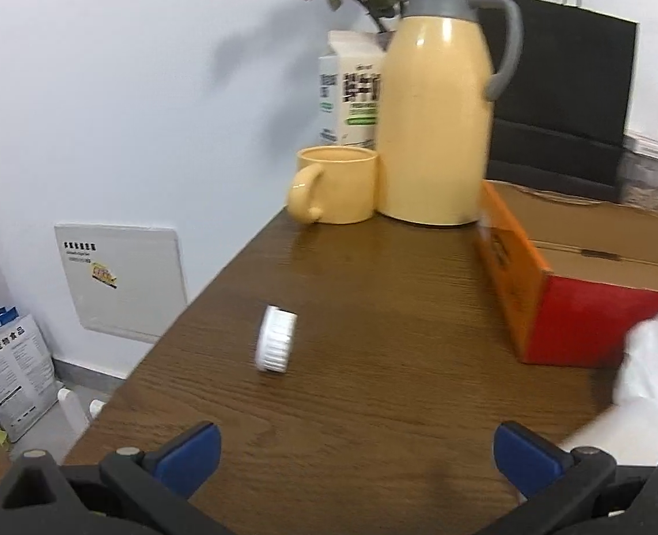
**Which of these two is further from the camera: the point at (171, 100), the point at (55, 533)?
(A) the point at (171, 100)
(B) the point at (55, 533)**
(A)

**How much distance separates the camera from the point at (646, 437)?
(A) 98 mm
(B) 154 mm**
(B)

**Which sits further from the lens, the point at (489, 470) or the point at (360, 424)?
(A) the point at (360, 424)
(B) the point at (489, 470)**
(A)

